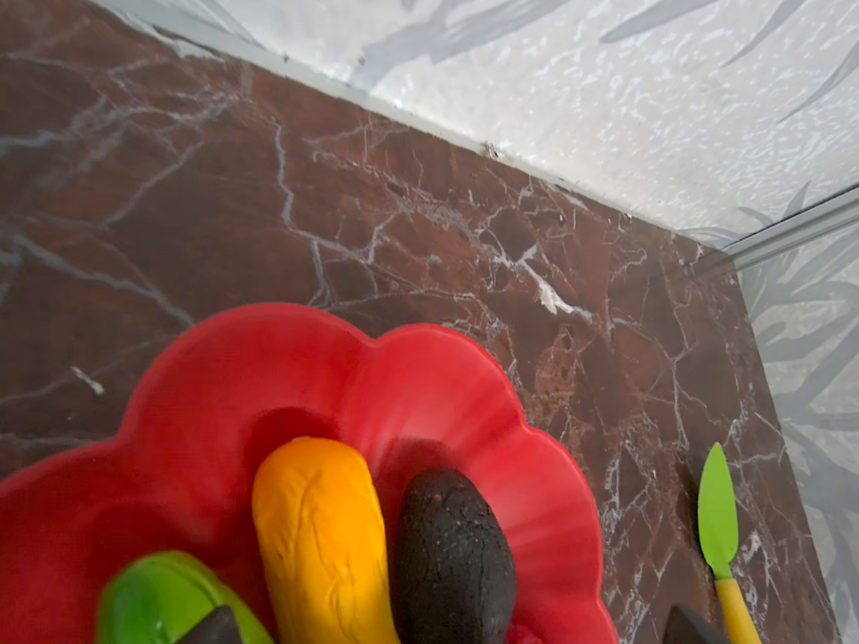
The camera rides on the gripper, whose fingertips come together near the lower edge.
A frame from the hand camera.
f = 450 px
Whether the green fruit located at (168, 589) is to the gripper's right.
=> no
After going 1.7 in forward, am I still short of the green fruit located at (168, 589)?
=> no
